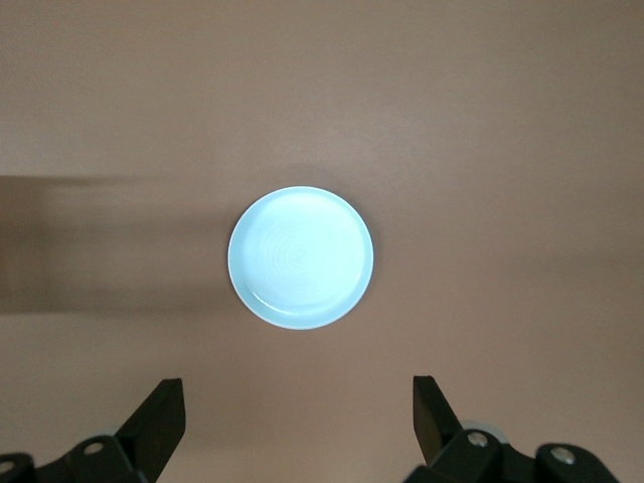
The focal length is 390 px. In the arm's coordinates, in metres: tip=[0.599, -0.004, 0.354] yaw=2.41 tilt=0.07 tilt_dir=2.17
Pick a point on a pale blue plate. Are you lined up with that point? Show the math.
Pale blue plate: at (300, 251)
Spot straight below the gripper: (295, 253)
Gap right in the image ≈ 0.006 m
Gap up in the image ≈ 0.004 m
Image right, in the arm's axes = (cos(yaw), sin(yaw)) = (cos(2.41), sin(2.41)) = (-0.744, 0.668)
Image up, in the arm's axes = (-sin(yaw), cos(yaw)) = (-0.668, -0.744)
Move = gap right × image right + gap up × image up = 0.006 × (-0.744, 0.668) + 0.004 × (-0.668, -0.744) = (-0.007, 0.001) m
Target = tip + move = (0.599, -0.004) + (-0.007, 0.001) = (0.592, -0.003) m
Distance to move = √((-0.007)² + 0.001²) = 0.007 m
Lined up (within 0.02 m)? 0.007 < 0.02, so yes
